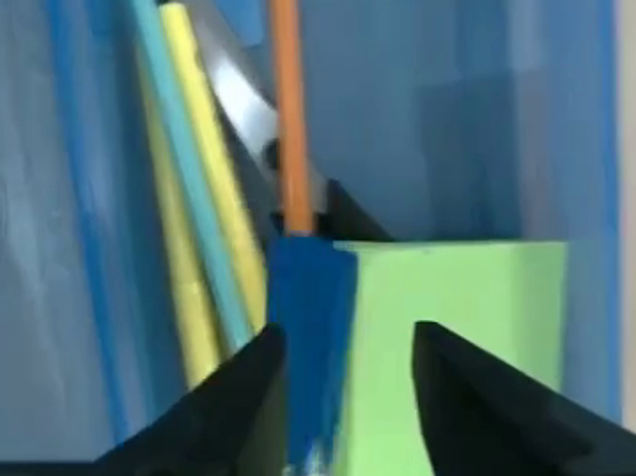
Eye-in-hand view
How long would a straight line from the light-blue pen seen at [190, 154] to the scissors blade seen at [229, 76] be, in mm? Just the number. 27
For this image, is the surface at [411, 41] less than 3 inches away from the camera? No
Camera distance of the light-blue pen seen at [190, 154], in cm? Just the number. 16.8
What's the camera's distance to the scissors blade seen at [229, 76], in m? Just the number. 0.174
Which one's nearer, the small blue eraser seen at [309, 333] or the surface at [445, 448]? surface at [445, 448]
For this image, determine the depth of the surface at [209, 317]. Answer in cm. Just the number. 17.6
